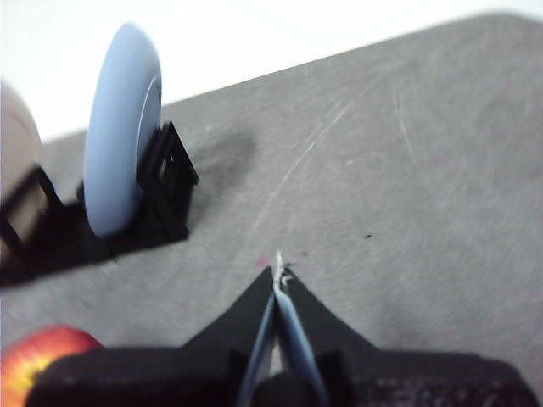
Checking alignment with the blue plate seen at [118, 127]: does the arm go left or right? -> left
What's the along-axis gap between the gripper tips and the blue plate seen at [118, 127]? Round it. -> 18 cm
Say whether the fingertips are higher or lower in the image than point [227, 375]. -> higher
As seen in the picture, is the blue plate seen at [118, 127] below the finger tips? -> no
